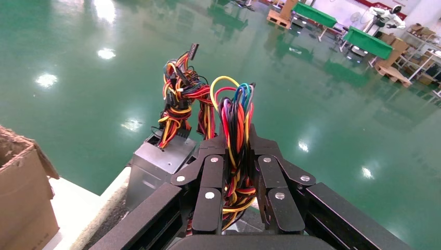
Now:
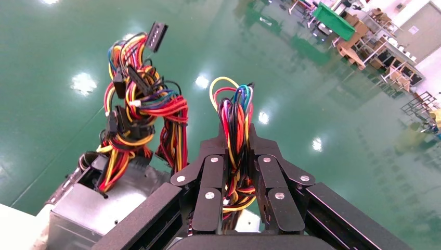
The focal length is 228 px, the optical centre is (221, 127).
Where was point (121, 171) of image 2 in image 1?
[173, 135]
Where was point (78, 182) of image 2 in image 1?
[147, 141]
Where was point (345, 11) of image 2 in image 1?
[379, 31]
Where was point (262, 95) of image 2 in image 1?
[300, 122]
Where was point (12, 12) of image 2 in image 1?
[88, 69]
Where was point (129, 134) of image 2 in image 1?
[177, 107]
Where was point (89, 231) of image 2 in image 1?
[154, 168]
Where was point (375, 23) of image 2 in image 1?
[416, 38]
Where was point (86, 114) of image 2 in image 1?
[139, 142]
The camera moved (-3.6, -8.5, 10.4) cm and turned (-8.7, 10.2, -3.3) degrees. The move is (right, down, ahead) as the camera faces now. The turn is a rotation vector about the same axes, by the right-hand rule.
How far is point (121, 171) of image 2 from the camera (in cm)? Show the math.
Match in image 1: (173, 135)
Lens distortion: small
Corrected for the turn = (173, 135) rotated by (8.7, -10.2, 3.3) degrees = (129, 95)
Disparity in y = 95 - 171 = -76 px
Pixels from centre = 95 - 127 = -32 px
Depth = (focal length × move down - pixels from centre × move ahead) / disparity = (228 × (-8.5) - (-32) × 10.4) / (-76) = (-1938 - (-332.8)) / (-76) = -1605.2 / (-76) = 21.1 cm
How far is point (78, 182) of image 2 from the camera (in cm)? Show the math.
Match in image 1: (147, 141)
Lens distortion: small
Corrected for the turn = (147, 141) rotated by (8.7, -10.2, 3.3) degrees = (99, 100)
Disparity in y = 100 - 182 = -82 px
Pixels from centre = 100 - 127 = -27 px
Depth = (focal length × move down - pixels from centre × move ahead) / disparity = (228 × (-8.5) - (-27) × 10.4) / (-82) = (-1938 - (-280.8)) / (-82) = -1657.2 / (-82) = 20.2 cm
